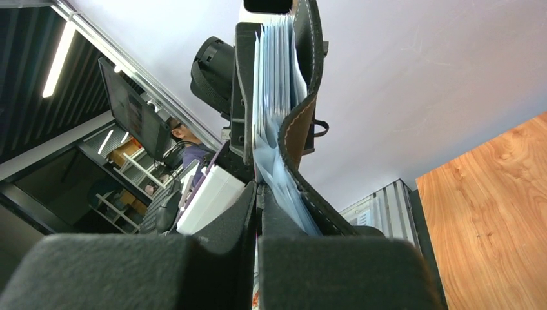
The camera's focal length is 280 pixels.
Say how far the spot at (320, 165) is from the spot at (205, 195). [millimetres] A rough figure will do.
Answer: 399
Say how far the spot at (451, 199) is from the spot at (495, 89). [millimetres] A rough figure will do.
Answer: 233
Say how far the spot at (163, 170) is from the spot at (17, 44). [millimetres] A rough figure will do.
Answer: 2360
